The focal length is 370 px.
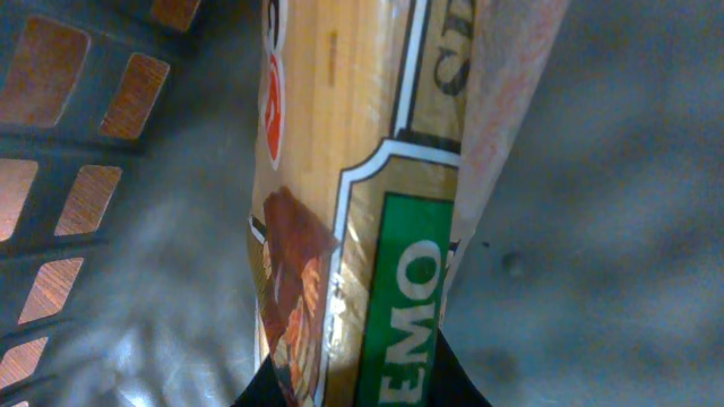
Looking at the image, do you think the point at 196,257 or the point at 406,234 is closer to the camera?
the point at 406,234

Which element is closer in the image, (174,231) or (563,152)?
(563,152)

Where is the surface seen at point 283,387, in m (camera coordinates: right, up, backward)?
(-0.013, -0.031, -0.062)

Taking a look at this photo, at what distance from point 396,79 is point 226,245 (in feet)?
0.41

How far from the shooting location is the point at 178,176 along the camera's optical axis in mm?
149

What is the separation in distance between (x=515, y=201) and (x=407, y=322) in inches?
3.37

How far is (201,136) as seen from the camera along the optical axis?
145mm

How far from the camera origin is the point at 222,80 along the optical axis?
5.45 inches

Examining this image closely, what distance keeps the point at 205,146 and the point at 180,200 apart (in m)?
0.03

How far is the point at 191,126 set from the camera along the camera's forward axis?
0.14 meters

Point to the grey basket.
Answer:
[68,147]

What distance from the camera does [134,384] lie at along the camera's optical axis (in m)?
0.16

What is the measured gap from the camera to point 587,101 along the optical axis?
0.12m

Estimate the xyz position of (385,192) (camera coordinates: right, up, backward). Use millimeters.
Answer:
(3, 2, -52)

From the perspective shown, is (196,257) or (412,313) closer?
(412,313)

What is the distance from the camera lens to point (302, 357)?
61mm

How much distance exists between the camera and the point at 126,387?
0.521ft

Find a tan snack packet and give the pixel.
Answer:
[362,170]
